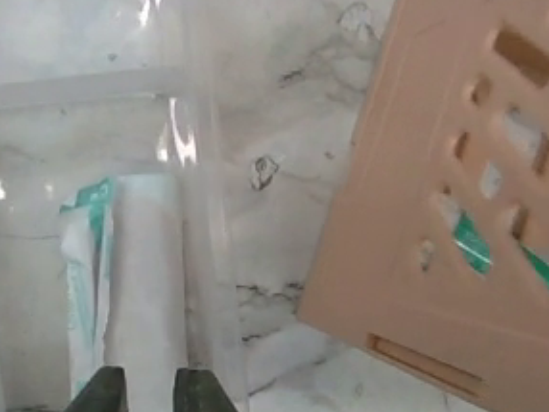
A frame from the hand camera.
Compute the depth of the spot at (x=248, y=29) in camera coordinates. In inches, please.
7.7 in

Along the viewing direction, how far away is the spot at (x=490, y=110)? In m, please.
0.142 m

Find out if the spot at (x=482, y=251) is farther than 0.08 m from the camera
Yes

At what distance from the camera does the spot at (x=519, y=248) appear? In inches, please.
4.7 in

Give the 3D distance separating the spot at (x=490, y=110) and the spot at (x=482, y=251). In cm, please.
2.7 cm

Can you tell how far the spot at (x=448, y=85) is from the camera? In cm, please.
16.2 cm

